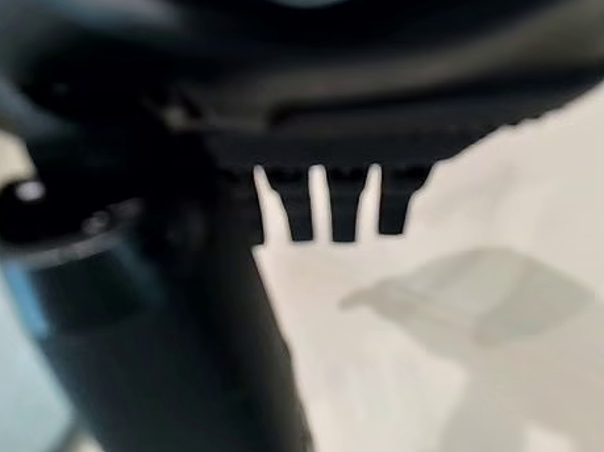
For point (579, 79) versus point (442, 288), closer to the camera is point (579, 79).
The estimated depth of point (552, 67) from the camera is 0.059 m.
Between point (521, 128) and point (592, 75), the greater distance from the camera belongs to point (521, 128).
The distance between the lens and point (34, 322) is 0.074 m.
Seen from the camera, point (458, 99) lies at a depth of 0.062 m.
